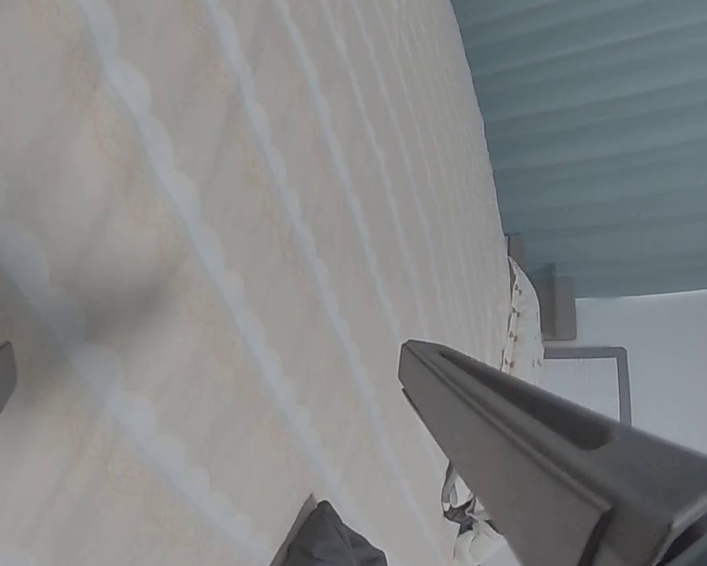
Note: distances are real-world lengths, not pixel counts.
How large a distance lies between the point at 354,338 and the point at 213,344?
0.165 m

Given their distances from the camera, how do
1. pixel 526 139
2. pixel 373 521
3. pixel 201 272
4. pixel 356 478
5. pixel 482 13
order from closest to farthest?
pixel 201 272 < pixel 356 478 < pixel 373 521 < pixel 482 13 < pixel 526 139

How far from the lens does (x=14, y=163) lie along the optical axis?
0.102 metres

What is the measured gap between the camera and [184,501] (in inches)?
7.57

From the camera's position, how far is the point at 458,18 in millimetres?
1307

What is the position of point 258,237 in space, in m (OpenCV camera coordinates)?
(-0.051, -0.024, 0.230)

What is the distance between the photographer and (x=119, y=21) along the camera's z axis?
130 millimetres

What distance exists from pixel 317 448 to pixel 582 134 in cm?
160.7

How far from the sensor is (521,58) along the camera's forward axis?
136.2cm

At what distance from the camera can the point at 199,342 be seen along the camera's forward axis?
0.193 metres

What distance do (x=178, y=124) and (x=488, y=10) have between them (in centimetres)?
148.1

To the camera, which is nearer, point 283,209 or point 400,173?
point 283,209

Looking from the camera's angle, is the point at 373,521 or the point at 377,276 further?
the point at 373,521

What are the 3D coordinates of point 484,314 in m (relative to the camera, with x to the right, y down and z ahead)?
(0.302, 0.079, 1.031)

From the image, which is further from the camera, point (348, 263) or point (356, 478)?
point (356, 478)

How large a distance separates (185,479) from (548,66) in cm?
161.8

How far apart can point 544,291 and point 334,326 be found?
1.853 metres

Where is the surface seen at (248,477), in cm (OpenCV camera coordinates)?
(-5.2, 11.3, 23.8)

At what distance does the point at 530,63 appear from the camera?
1.367 metres

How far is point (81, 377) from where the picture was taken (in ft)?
0.448

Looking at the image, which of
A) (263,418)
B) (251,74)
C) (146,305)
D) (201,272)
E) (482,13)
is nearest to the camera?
(146,305)

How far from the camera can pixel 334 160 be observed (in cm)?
31.2

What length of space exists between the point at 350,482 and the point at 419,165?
360mm
